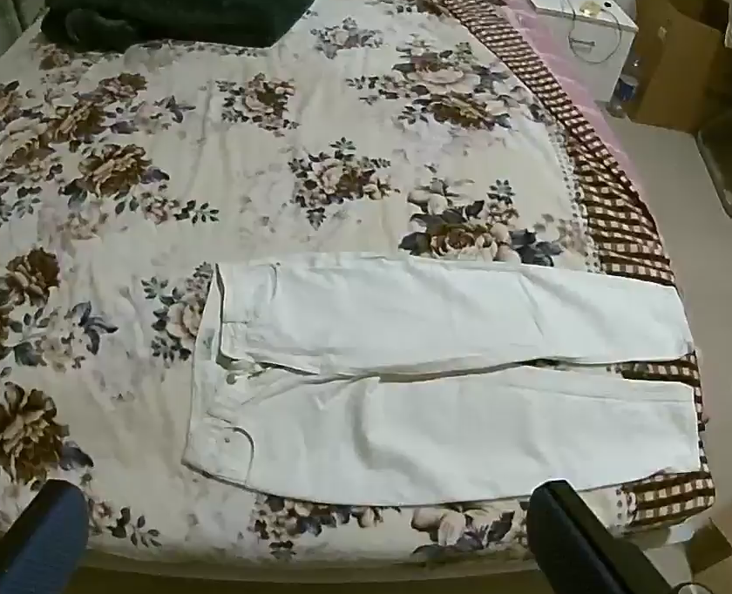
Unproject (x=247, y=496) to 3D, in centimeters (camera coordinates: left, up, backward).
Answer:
(16.4, -28.0, -69.9)

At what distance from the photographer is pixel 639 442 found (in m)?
0.757

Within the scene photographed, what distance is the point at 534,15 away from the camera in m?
1.531

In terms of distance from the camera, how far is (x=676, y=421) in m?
0.773

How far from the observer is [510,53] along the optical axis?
1.316 meters

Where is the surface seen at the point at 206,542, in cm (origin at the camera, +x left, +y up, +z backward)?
(21.8, -34.3, -66.5)

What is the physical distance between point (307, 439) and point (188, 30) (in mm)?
1106

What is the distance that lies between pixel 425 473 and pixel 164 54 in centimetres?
118.2

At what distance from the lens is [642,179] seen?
1.841m

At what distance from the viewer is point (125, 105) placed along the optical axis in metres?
1.092

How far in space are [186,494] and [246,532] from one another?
103mm

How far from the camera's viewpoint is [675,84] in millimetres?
1832

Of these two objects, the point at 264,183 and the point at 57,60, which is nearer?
the point at 264,183

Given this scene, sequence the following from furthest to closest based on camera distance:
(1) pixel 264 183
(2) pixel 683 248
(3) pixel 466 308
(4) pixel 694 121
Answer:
(4) pixel 694 121
(2) pixel 683 248
(1) pixel 264 183
(3) pixel 466 308

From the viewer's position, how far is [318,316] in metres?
0.832

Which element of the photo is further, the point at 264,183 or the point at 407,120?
the point at 407,120

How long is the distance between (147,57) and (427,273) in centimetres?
94.2
